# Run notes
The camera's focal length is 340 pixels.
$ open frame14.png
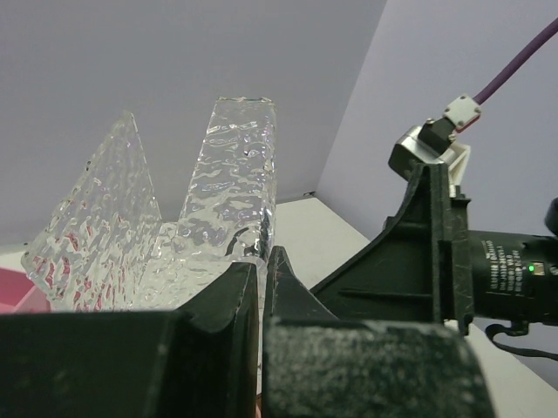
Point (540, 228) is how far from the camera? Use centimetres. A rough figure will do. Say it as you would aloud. Sixty-two centimetres
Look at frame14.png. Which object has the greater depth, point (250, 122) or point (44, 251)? Point (250, 122)
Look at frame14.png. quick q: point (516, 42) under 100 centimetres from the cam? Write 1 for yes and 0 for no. 1
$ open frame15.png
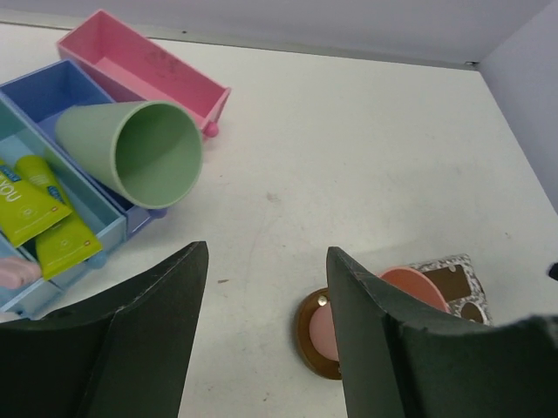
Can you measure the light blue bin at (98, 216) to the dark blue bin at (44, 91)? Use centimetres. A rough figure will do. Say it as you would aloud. Fourteen centimetres
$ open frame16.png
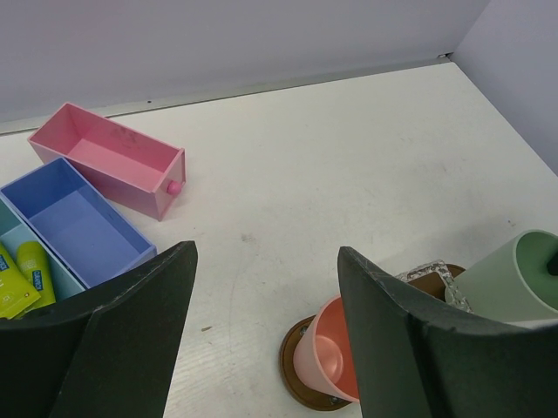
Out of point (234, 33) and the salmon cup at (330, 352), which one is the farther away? Point (234, 33)
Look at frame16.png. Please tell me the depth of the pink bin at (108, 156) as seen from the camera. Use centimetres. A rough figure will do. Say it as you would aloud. Forty-nine centimetres
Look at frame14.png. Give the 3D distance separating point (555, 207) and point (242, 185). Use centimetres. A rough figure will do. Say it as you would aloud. Eighteen centimetres
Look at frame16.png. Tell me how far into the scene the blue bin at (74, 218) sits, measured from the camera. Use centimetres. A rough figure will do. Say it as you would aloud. Forty-four centimetres
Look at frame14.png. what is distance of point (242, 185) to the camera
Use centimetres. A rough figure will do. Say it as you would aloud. Sixteen centimetres
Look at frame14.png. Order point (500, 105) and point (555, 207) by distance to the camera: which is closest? Point (555, 207)
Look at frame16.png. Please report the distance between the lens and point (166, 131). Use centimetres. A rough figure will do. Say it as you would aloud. Fifty-four centimetres
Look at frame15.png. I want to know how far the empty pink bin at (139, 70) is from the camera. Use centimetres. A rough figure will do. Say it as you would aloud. Forty-four centimetres
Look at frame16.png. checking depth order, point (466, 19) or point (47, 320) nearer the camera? Point (47, 320)
